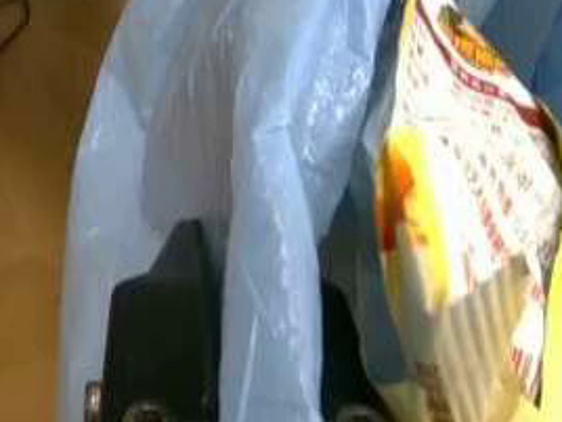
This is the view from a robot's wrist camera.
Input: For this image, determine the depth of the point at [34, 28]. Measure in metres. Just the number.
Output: 1.265
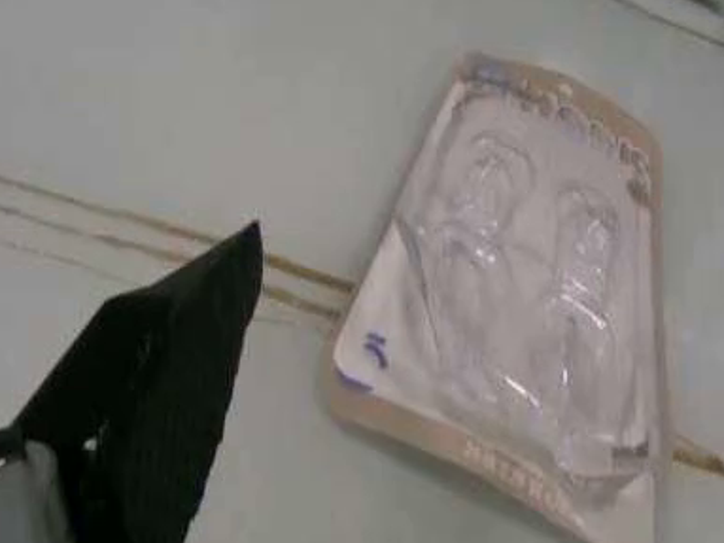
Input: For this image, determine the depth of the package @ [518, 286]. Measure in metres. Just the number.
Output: 0.219
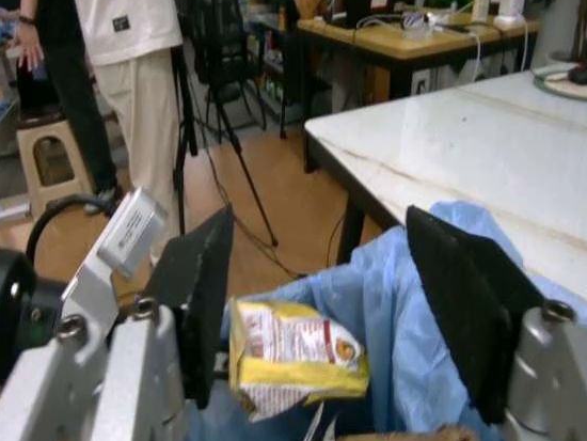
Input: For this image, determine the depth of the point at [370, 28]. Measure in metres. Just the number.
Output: 1.677
